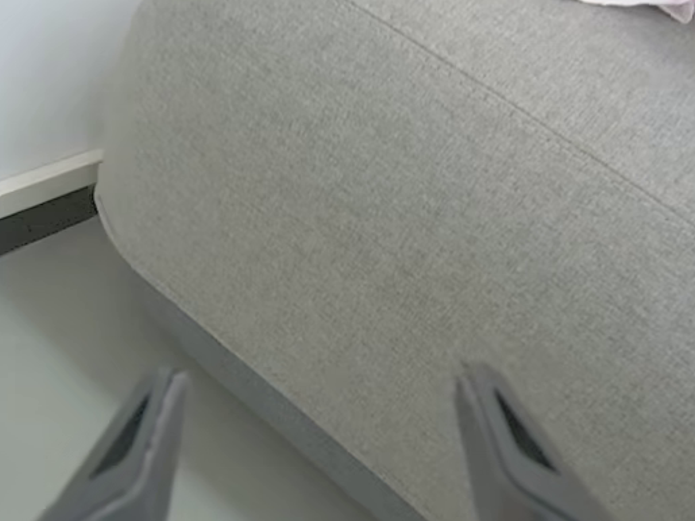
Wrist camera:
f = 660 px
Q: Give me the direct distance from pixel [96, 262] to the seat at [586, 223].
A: Looks like 44.7 centimetres.
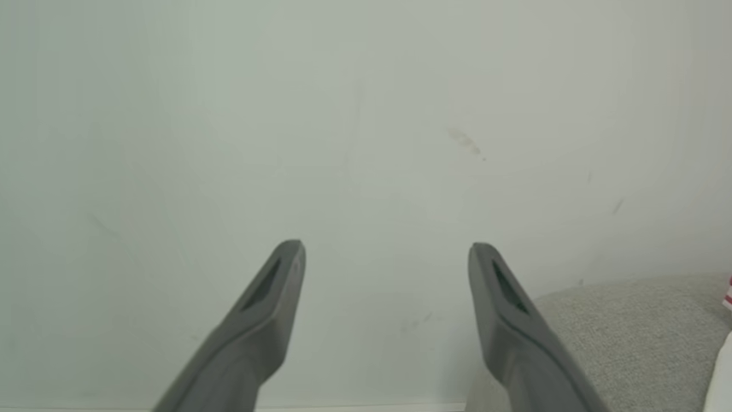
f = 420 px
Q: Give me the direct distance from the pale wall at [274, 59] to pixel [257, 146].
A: Looks like 9.0 centimetres.
